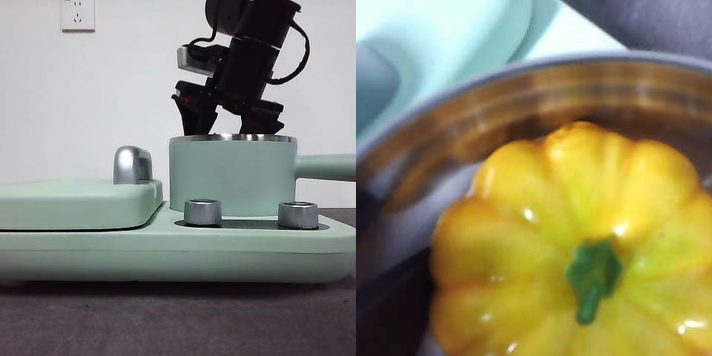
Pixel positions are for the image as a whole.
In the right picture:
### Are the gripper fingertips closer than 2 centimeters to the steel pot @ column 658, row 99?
no

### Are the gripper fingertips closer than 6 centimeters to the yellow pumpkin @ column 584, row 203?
yes

